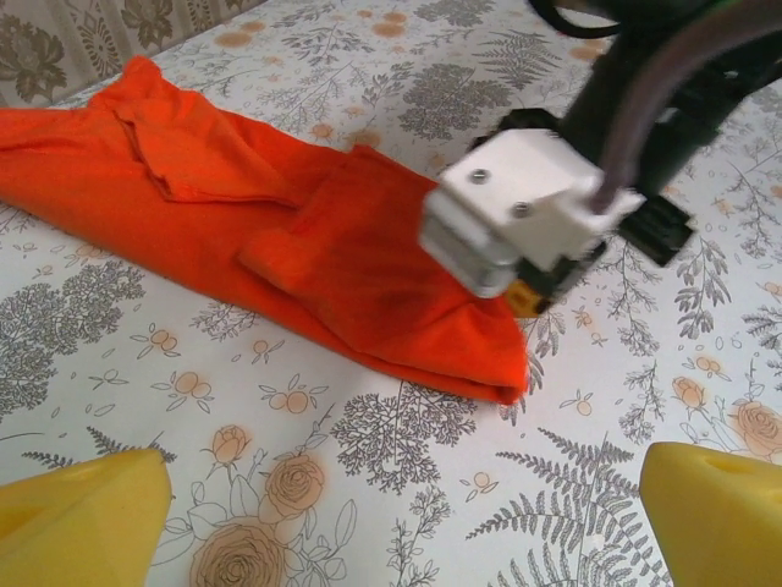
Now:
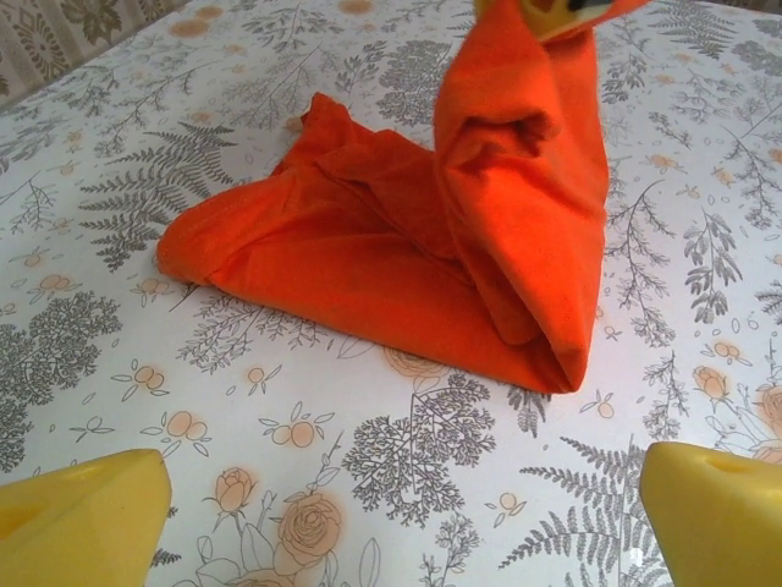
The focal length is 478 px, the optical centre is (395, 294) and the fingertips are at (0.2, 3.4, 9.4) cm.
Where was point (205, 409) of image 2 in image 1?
[211, 372]
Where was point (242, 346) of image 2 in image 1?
[251, 321]
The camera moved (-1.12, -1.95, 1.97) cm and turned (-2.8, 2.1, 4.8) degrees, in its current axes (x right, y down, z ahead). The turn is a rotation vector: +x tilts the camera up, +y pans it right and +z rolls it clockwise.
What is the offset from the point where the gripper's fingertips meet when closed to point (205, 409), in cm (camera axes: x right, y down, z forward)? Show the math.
Same point in image 1: (211, 372)
Lens distortion: small
Corrected for the turn = (211, 372) rotated by (2.8, -2.1, -4.8) degrees = (198, 365)
Disparity in y = 365 - 409 = -44 px
Pixels from centre = 365 - 294 = 71 px
Depth = (focal length * move down - pixels from centre * move ahead) / disparity = (478 * (-1.95) - 71 * 1.97) / (-44) = (-932.1 - 139.87) / (-44) = -1071.97 / (-44) = 24.4 cm
Right of the camera = (x - centre x) * depth / focal length = (205 - 395) * 24.4 / 478 = -9.7 cm
Down from the camera = (y - centre y) * depth / focal length = (409 - 294) * 24.4 / 478 = 5.9 cm
Offset = (right, down, depth) - fingertips = (-9.7, 5.9, 24.4) - (0.2, 3.4, 9.4) = (-9.9, 2.5, 15.0) cm
Would closing now pinch that exact spot? no
